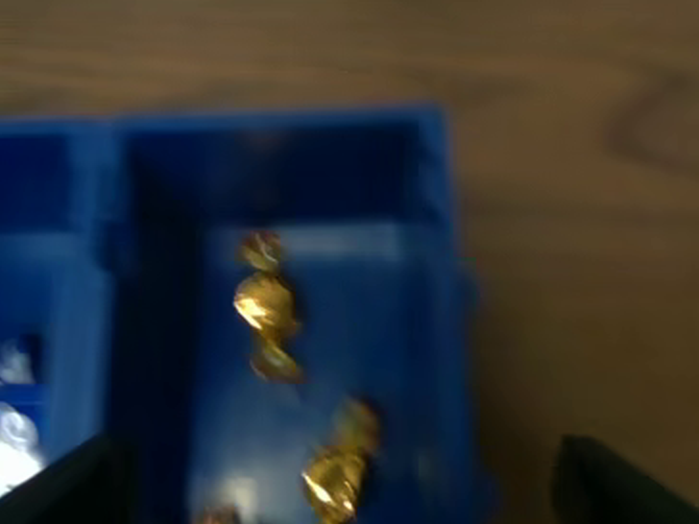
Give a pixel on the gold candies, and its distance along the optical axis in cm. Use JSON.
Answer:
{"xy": [265, 309], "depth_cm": 23.7}

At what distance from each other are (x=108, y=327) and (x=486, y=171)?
0.165 m

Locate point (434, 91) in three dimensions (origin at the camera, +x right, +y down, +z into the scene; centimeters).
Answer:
(3.8, -7.5, 27.5)

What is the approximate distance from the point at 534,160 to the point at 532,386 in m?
0.095

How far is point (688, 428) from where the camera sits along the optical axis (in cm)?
23.4

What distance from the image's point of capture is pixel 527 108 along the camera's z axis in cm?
27.2

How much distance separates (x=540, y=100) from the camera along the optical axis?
27.3 cm

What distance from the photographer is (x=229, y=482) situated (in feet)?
0.748

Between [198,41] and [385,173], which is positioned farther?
[198,41]

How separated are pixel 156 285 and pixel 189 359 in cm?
4.5

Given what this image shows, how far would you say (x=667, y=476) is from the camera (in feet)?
0.754

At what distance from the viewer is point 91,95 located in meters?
0.278

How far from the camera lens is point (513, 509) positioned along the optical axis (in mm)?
227

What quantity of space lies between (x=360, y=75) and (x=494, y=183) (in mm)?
77

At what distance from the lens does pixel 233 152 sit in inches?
7.69

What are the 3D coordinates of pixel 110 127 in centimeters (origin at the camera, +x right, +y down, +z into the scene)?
(-7.0, -3.9, 18.3)

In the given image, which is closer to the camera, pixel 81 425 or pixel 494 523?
pixel 81 425
